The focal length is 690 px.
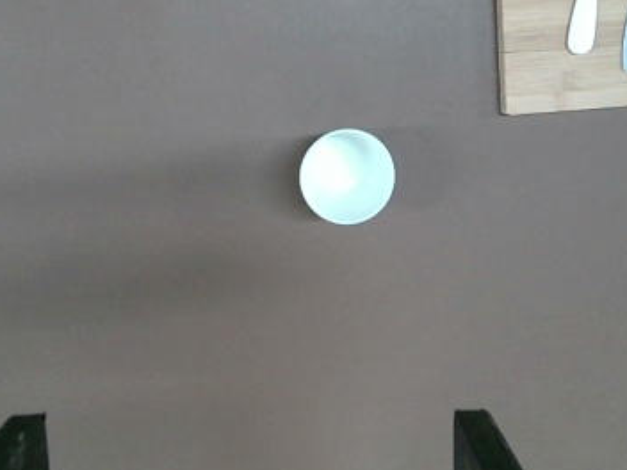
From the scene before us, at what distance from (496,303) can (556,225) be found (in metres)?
0.09

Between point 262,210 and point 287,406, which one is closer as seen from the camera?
point 262,210

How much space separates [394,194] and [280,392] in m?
0.22

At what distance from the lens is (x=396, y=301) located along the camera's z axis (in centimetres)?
66.2

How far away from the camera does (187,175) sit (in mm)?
625

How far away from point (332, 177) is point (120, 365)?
28.6cm

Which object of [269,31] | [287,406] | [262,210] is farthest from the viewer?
[287,406]

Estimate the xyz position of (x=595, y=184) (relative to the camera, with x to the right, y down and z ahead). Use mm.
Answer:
(260, -48, 639)

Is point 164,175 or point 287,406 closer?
point 164,175

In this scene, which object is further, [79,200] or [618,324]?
[618,324]

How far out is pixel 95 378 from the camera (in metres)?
0.67

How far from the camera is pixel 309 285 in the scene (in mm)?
655

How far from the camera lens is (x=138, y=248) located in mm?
640

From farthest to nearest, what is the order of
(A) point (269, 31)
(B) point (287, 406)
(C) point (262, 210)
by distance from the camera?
1. (B) point (287, 406)
2. (C) point (262, 210)
3. (A) point (269, 31)

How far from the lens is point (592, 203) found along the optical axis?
644mm

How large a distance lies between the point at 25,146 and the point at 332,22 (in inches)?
11.75

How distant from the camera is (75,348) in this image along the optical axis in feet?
2.17

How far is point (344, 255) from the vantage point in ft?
2.13

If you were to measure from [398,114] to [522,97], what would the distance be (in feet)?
0.36

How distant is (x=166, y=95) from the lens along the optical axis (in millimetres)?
606

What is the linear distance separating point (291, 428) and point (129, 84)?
1.190ft

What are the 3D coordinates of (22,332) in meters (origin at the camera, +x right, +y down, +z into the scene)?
(-0.277, 0.092, 0.657)

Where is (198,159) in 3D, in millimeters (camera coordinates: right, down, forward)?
(-105, -69, 622)
